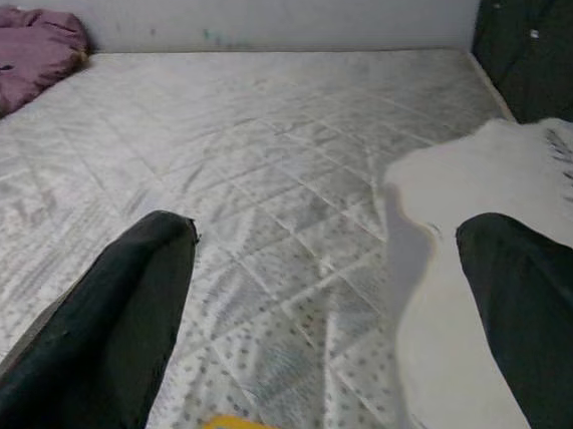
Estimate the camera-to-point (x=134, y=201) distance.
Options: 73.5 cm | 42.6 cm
73.5 cm
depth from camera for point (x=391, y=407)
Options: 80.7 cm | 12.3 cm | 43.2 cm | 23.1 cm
43.2 cm
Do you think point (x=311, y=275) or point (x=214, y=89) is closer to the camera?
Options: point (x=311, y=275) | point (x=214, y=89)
point (x=311, y=275)
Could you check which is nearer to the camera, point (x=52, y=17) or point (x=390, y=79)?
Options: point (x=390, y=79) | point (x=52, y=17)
point (x=390, y=79)
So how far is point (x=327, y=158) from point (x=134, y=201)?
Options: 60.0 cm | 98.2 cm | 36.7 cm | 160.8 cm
36.7 cm
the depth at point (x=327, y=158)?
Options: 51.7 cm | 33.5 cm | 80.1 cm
80.1 cm
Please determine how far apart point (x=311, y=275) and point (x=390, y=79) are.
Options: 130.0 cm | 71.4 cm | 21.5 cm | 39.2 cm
71.4 cm
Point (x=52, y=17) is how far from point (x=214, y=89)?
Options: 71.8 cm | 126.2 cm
71.8 cm
